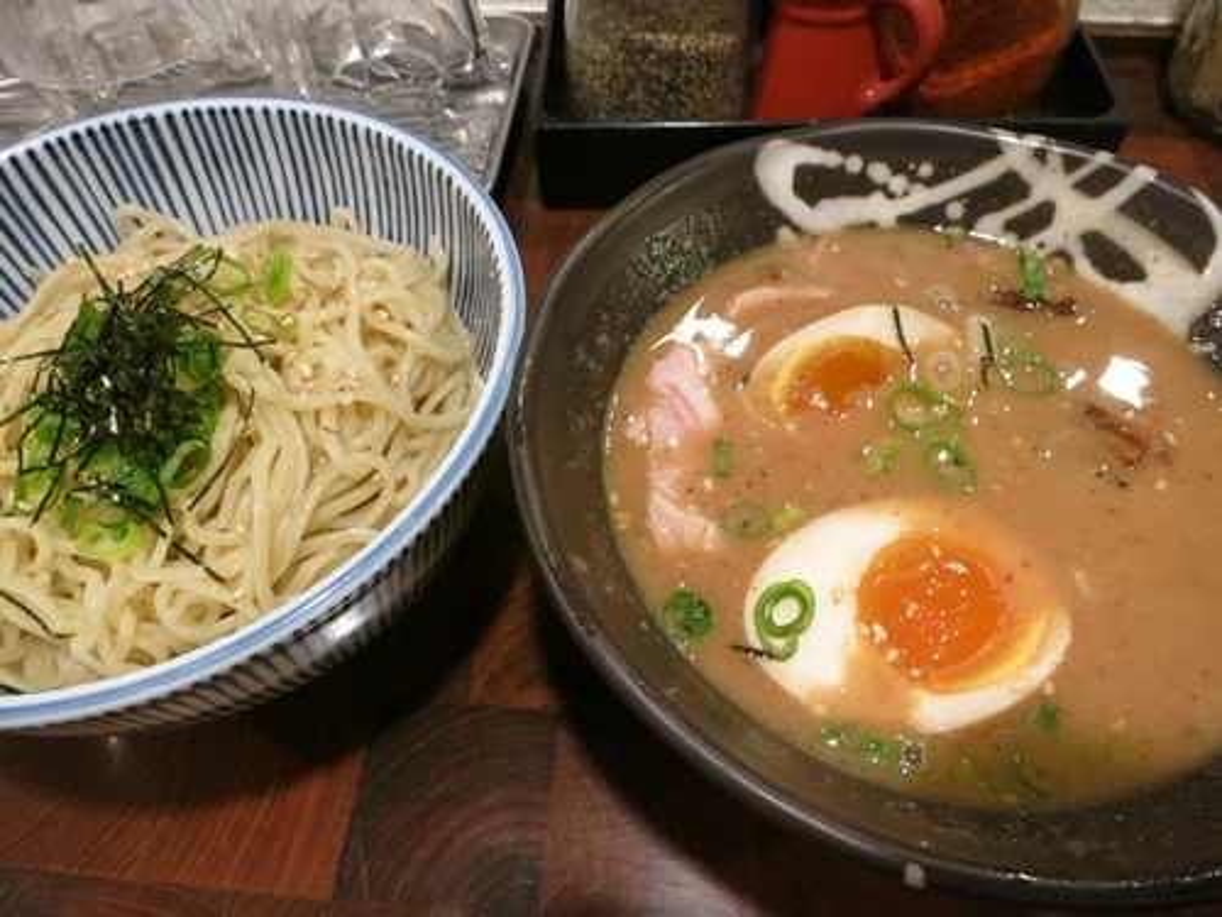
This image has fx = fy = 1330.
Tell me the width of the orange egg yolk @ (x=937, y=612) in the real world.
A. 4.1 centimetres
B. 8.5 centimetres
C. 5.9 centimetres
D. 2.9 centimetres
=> D.
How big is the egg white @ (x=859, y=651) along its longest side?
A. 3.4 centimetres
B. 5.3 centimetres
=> B.
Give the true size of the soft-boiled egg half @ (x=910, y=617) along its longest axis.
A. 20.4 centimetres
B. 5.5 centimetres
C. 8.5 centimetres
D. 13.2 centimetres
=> B.
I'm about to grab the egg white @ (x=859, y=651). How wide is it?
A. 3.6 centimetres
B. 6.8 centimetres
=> A.
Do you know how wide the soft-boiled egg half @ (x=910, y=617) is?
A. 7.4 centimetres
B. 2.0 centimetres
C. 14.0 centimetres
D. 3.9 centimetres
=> D.
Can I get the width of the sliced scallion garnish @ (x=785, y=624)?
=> 1.0 centimetres.
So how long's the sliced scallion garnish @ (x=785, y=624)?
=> 1.3 centimetres.
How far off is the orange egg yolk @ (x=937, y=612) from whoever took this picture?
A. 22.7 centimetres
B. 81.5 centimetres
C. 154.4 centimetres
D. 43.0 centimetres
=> A.
